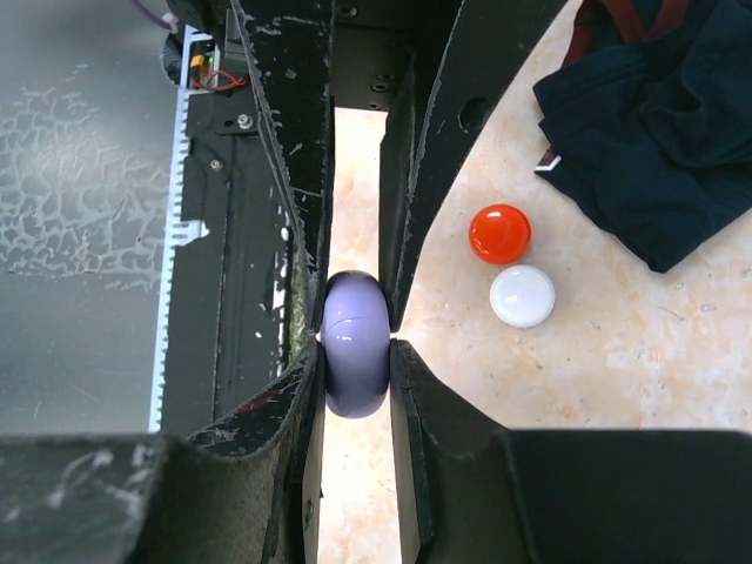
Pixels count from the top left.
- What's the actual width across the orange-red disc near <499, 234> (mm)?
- Somewhere near 47 mm.
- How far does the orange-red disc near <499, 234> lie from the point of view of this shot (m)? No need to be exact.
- The camera is 0.36 m from the orange-red disc near <499, 234>.
